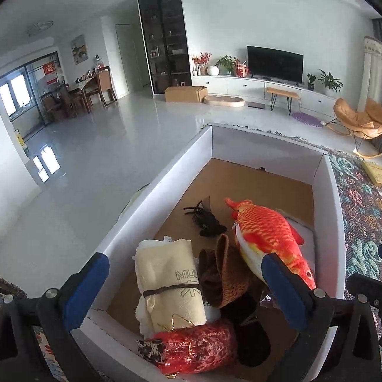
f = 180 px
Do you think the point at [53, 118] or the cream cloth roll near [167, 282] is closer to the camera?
Going with the cream cloth roll near [167, 282].
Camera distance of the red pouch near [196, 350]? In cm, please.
Maybe 11.3cm.
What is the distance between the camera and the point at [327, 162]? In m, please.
The point at [327, 162] sits about 0.311m away.
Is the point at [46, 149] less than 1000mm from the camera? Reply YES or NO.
NO
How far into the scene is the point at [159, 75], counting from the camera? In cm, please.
Approximately 277.3cm.
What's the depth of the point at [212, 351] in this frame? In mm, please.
117mm from the camera.
